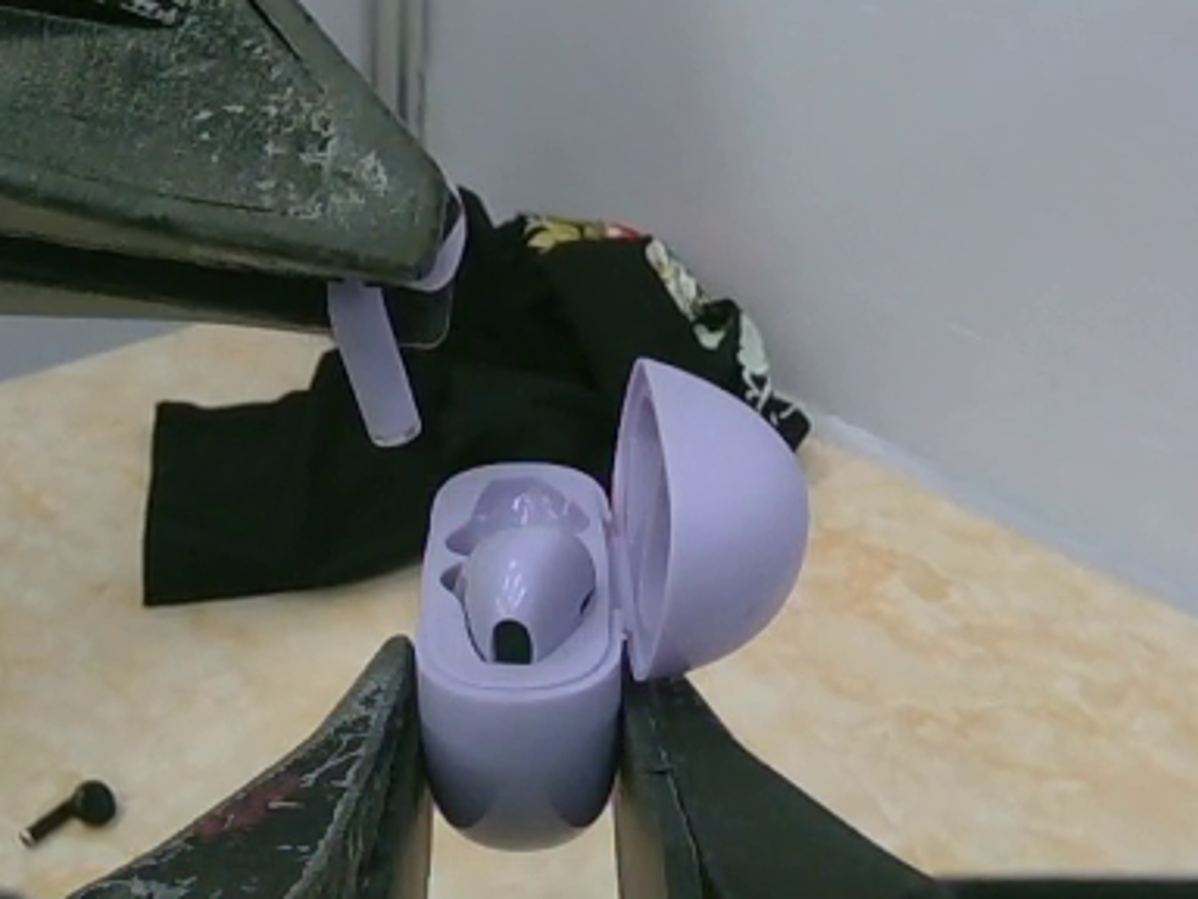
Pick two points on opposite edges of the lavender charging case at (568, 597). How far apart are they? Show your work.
True span ≈ 4.8 cm
Opposite edges: (428, 756), (740, 404)
Span in pixels = √((740 − 428)² + (756 − 404)²) = 470 px
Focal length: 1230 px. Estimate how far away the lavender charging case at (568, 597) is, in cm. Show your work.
Distance = focal length × true span ÷ span in pixels = 1230 × 4.8 ÷ 470 = 12.6 cm
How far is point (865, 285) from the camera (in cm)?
69.6
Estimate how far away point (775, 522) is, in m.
0.12
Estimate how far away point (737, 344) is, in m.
0.69
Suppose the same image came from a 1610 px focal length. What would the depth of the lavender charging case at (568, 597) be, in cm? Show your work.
Distance = focal length × true span ÷ span in pixels = 1610 × 4.8 ÷ 470 = 16.4 cm
